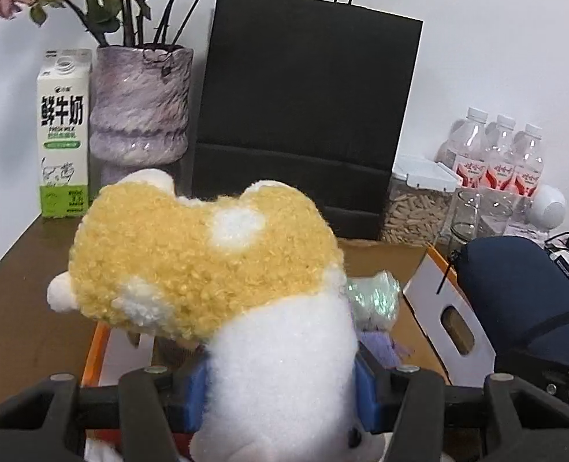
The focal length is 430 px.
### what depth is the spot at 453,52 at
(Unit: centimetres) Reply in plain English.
59.6 cm, roughly.

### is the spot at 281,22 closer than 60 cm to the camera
Yes.

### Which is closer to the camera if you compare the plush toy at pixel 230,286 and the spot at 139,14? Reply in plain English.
Looks like the plush toy at pixel 230,286.

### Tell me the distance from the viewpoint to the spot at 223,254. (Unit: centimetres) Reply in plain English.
Roughly 13.0 cm from the viewpoint.

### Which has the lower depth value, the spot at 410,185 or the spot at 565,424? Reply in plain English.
That would be the spot at 565,424.

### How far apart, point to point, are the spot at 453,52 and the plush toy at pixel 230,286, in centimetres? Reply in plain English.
The distance is about 61.9 cm.

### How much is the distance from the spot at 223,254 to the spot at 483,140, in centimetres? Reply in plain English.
~61.6 cm

